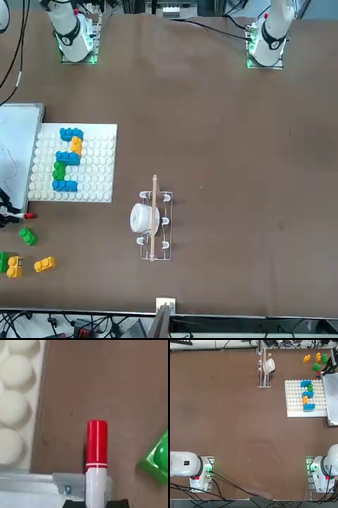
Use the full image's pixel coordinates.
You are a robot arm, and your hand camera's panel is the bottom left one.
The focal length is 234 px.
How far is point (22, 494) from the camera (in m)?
0.176
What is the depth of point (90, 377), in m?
0.231
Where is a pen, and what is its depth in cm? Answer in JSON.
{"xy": [95, 472], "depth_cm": 13.4}
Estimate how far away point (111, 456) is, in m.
0.215
